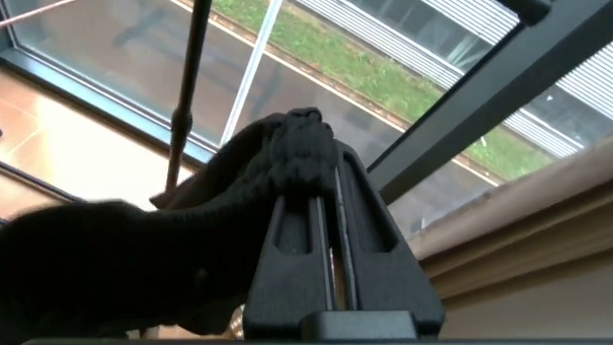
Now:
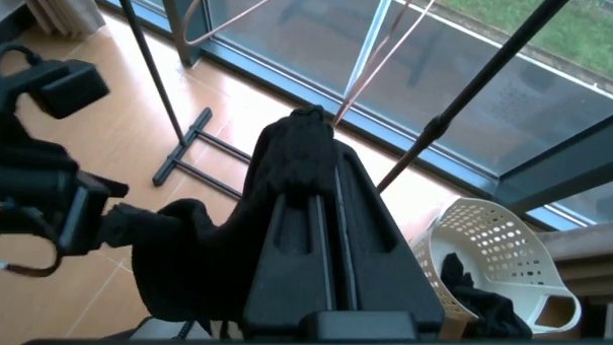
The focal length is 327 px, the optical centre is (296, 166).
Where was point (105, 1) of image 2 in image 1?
out of view
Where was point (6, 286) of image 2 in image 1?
out of view
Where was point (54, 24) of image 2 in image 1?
out of view
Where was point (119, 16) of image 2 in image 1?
out of view
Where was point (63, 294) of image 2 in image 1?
out of view
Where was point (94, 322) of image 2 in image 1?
out of view
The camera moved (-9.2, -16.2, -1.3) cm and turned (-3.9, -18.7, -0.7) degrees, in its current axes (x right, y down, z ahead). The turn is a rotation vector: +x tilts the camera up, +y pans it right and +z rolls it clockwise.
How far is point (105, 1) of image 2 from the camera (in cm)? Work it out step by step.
Same point in image 1: out of view, so can't triangulate
Depth: about 160.2 cm
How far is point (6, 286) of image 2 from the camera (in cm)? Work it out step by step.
Same point in image 1: out of view, so can't triangulate
Depth: about 110.6 cm
